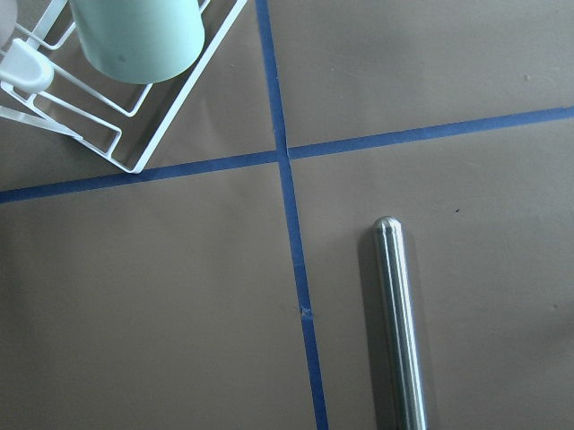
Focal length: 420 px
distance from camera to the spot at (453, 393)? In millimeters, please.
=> 353
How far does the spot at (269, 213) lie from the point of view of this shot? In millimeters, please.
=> 351
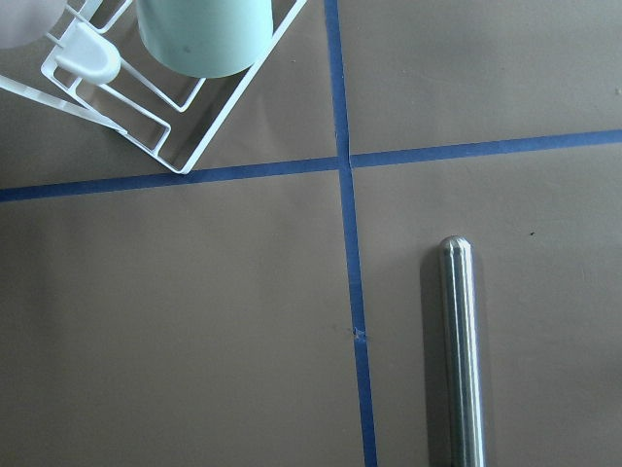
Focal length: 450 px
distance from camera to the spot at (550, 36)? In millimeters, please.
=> 335
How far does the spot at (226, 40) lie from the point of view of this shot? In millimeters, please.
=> 235
